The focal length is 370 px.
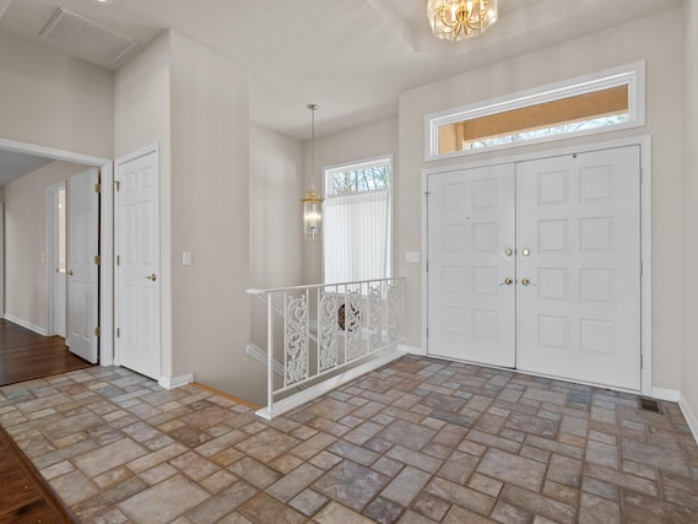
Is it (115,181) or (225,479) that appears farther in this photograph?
(115,181)

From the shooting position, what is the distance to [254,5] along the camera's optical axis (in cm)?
304

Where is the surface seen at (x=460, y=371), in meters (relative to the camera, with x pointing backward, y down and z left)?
(-3.83, 1.11, -1.14)

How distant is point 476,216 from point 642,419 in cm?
222

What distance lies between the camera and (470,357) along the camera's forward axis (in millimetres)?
4085

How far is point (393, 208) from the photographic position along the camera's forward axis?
17.9ft

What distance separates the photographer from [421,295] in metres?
4.41

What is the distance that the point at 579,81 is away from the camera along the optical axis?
136 inches

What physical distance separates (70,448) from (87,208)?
9.43 ft

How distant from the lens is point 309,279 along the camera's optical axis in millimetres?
6541

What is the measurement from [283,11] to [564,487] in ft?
12.5

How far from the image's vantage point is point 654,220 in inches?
124

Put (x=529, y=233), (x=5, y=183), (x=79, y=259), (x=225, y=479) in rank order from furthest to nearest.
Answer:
(x=5, y=183) > (x=79, y=259) > (x=529, y=233) > (x=225, y=479)

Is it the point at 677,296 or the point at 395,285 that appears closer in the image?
the point at 677,296

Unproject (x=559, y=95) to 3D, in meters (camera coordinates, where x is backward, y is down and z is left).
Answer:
(-3.60, -1.60, -2.02)

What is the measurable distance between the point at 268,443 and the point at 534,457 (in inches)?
63.2

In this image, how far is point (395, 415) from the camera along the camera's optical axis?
9.12 feet

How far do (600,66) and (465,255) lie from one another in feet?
6.82

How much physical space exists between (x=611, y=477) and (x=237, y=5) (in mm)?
4111

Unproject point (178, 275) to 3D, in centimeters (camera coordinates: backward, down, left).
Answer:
(-341, 12, 156)

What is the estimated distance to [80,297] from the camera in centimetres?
438

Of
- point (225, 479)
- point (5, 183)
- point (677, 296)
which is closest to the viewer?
point (225, 479)

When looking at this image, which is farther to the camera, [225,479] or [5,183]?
[5,183]
